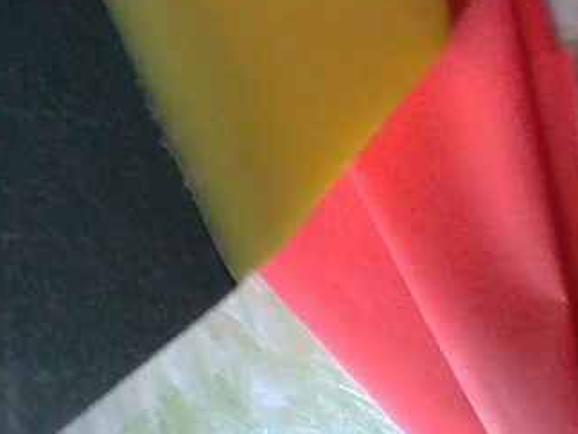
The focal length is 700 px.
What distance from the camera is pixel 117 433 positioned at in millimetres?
257

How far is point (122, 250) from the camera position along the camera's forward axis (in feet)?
0.205

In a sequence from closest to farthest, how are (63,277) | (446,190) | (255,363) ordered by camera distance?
(63,277) → (446,190) → (255,363)

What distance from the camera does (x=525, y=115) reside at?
7.7 centimetres

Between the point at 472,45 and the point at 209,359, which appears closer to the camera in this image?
the point at 472,45

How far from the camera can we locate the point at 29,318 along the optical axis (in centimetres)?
6.3

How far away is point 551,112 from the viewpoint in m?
0.074

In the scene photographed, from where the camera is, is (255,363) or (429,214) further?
(255,363)

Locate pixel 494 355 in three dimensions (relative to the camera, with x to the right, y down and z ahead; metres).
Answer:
(0.028, 0.019, 0.094)

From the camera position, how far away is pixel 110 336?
0.065m

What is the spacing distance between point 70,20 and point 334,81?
0.025 metres

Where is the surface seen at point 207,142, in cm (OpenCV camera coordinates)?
(-0.7, -0.6, 6.1)

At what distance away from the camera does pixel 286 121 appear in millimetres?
65

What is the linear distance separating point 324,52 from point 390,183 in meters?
0.034

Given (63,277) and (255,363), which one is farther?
(255,363)

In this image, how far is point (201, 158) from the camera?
0.061m

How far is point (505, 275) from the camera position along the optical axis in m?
0.087

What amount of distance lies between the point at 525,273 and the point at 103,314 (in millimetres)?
50

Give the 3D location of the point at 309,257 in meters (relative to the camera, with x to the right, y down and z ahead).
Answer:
(0.004, 0.007, 0.122)

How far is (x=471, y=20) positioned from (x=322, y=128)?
2.5 cm

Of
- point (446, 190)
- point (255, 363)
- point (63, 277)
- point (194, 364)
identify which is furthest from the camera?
point (194, 364)
